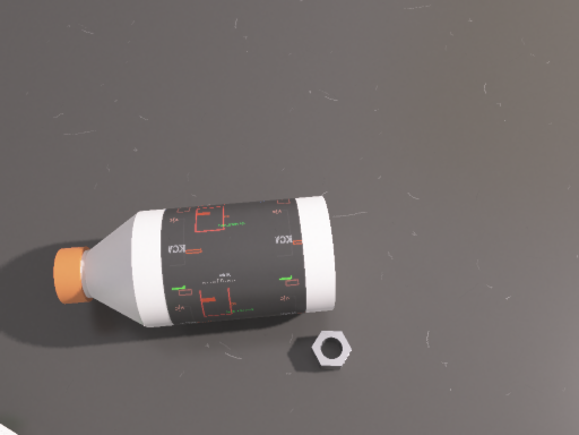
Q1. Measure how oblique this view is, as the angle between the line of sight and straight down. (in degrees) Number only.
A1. 27

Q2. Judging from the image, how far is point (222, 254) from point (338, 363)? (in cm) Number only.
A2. 9

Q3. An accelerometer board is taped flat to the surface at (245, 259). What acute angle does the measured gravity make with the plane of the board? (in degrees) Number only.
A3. 67

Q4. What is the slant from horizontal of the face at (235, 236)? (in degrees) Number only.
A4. 1

